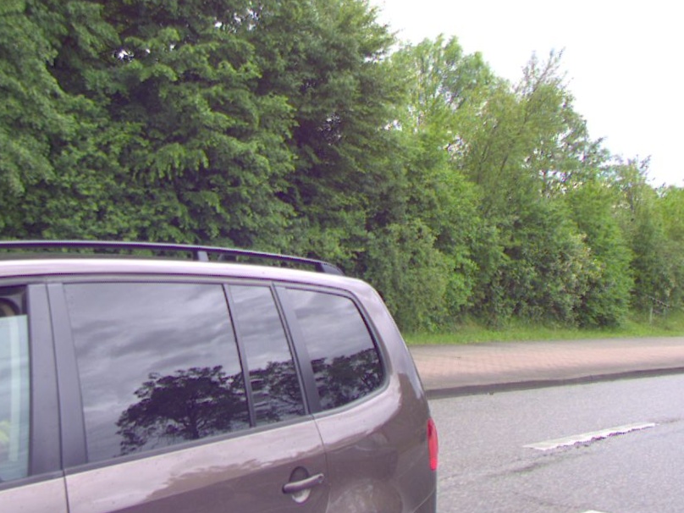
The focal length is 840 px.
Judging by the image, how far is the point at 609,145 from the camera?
42.3 m

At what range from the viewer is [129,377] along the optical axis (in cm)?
341

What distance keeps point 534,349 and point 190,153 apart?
9.48 m

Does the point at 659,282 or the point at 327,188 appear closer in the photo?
the point at 327,188

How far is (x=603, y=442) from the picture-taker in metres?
9.24

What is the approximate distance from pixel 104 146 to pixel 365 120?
9.58 m

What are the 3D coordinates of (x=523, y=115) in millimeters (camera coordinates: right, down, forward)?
(5902, -4512, 29761)

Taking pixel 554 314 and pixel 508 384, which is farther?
pixel 554 314

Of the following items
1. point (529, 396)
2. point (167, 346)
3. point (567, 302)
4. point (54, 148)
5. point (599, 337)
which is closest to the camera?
point (167, 346)

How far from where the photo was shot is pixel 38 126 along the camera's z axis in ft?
53.1

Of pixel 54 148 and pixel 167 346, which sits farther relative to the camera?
pixel 54 148

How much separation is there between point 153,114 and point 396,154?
8662mm

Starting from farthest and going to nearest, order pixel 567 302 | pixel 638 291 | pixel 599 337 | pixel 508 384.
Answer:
pixel 638 291 > pixel 567 302 > pixel 599 337 > pixel 508 384

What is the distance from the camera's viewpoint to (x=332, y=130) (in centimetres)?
2196

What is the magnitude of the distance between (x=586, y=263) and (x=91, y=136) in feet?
64.1

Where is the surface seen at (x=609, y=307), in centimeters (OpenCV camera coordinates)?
(918, 175, 3146)

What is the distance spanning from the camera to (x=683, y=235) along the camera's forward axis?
40.6 meters

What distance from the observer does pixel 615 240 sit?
32.7 metres

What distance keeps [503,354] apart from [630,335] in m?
10.5

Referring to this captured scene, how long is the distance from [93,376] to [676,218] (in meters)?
38.9

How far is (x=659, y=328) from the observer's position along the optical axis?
3129cm

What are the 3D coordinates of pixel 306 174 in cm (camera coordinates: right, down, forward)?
(-94, -198, 2152)

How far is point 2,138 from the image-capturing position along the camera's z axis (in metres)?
14.1
